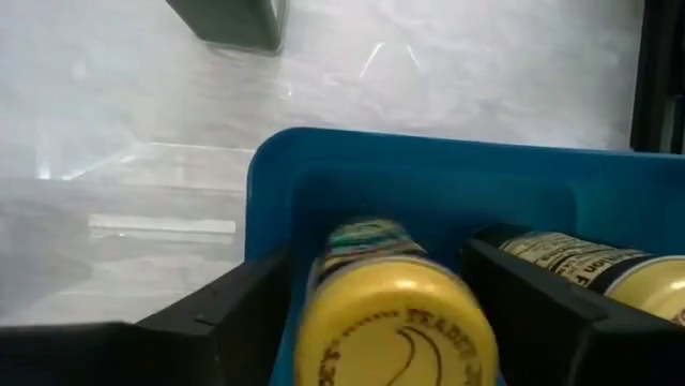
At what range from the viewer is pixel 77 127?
0.17 metres

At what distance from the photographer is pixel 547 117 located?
204 mm

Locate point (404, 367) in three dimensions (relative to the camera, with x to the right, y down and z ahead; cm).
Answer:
(1.1, 3.5, 7.0)

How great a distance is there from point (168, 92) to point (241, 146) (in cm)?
4.6

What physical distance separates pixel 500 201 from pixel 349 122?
0.312 feet

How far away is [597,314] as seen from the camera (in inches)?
2.40

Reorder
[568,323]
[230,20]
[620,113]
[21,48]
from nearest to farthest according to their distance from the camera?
[568,323] → [230,20] → [21,48] → [620,113]

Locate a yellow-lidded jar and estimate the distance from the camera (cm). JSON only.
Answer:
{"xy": [394, 322], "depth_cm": 6.8}

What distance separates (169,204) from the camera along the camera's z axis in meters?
0.18

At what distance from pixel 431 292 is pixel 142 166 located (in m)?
0.17

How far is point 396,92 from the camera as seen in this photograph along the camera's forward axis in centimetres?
19.3

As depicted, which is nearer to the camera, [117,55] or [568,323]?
[568,323]

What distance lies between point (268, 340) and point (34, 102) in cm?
18.3

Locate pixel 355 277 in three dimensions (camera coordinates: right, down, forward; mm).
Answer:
(1, 17, 71)

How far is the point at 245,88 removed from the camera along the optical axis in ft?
0.60

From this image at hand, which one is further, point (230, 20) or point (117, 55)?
point (117, 55)

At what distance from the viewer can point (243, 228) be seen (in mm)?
187

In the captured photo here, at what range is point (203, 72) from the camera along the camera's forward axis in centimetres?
18.1
